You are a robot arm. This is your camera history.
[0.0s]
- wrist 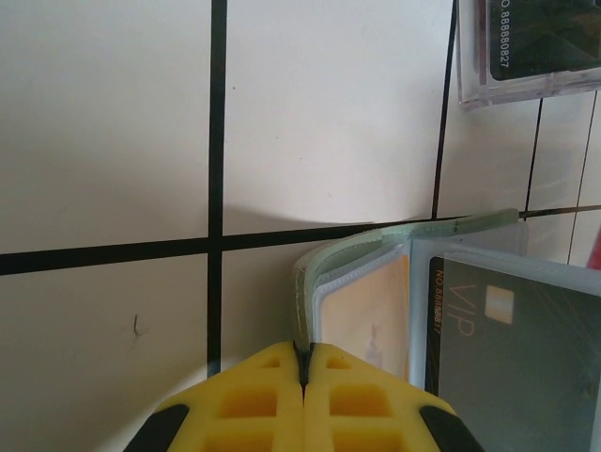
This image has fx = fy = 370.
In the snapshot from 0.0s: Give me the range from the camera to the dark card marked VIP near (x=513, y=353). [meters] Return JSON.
{"result_m": 0.116}
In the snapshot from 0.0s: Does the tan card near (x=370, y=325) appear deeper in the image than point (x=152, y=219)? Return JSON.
{"result": true}
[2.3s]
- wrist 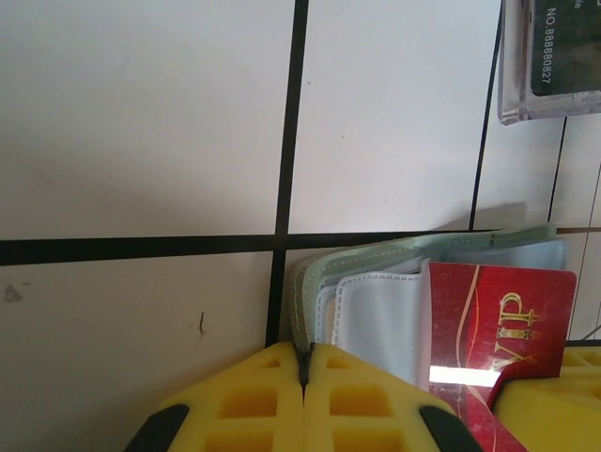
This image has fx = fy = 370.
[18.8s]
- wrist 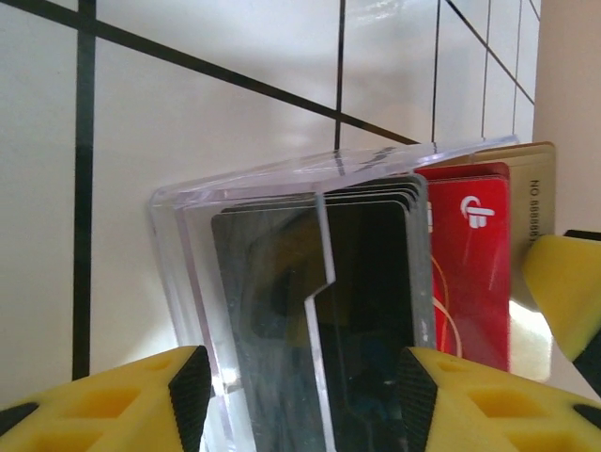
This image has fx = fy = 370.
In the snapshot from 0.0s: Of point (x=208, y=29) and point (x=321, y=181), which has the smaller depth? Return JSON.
{"result": "point (x=208, y=29)"}
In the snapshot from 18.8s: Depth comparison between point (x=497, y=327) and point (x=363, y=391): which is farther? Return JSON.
{"result": "point (x=497, y=327)"}
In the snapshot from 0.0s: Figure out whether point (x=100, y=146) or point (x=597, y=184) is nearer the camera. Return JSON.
{"result": "point (x=100, y=146)"}
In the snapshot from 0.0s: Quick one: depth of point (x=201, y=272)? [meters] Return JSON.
{"result_m": 0.093}
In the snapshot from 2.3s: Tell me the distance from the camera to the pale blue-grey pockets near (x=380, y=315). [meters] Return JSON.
{"result_m": 0.110}
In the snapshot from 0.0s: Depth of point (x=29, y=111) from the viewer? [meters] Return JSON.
{"result_m": 0.066}
